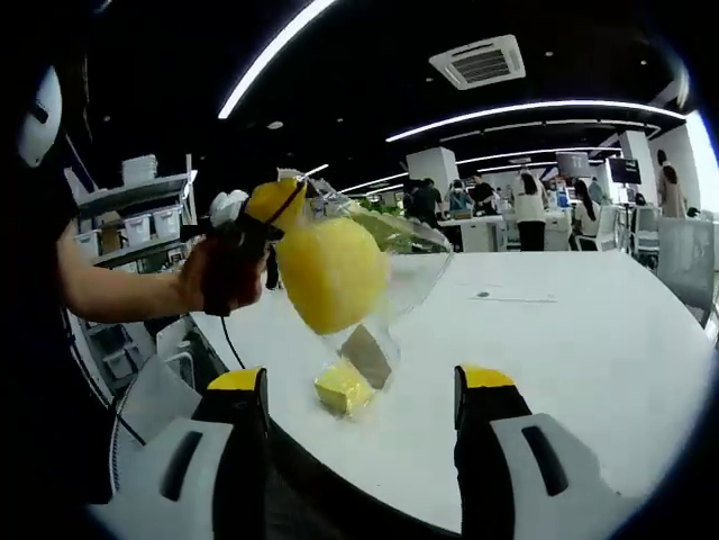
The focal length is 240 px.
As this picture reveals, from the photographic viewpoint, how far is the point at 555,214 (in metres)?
2.244

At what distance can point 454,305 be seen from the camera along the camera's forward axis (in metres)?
0.600

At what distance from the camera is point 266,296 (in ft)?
3.466

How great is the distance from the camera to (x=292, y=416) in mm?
305

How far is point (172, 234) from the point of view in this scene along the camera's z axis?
1.610 meters

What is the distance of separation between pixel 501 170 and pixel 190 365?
6.921 m

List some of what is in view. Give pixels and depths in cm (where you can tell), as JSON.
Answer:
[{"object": "small yellow block", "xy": [343, 389], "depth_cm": 30.7}, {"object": "tan block", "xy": [367, 354]}, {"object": "white table", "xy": [562, 360]}, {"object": "large yellow silicone block", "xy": [331, 273]}, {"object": "clear plastic bag", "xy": [413, 250]}, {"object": "chair", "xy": [685, 264]}]

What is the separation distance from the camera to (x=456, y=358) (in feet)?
1.254

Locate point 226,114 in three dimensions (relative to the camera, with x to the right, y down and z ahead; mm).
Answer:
(-1650, -1848, 2104)

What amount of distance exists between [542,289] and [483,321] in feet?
0.846

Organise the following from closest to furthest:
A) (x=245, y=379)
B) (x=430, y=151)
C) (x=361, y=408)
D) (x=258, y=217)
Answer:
(x=245, y=379)
(x=258, y=217)
(x=361, y=408)
(x=430, y=151)

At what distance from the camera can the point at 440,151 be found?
16.382ft

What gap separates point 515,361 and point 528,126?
18.443ft

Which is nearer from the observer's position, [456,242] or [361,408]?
[361,408]

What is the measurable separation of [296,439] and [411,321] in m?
0.393

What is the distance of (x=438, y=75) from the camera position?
220.1cm

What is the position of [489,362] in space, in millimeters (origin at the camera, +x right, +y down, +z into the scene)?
(221, 168, 342)

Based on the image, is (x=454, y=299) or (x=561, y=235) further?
(x=561, y=235)
